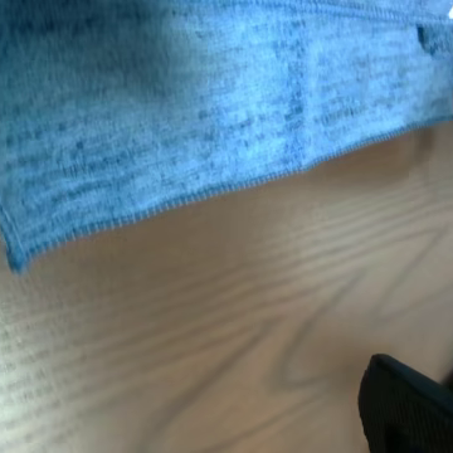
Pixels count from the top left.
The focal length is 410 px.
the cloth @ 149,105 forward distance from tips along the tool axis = 75 mm.
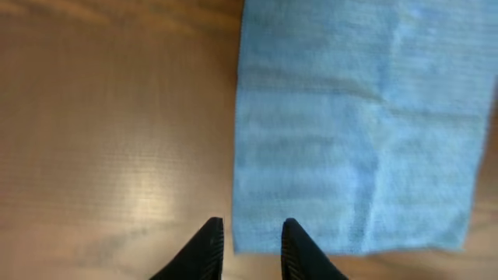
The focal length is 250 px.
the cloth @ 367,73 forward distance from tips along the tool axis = 189 mm.
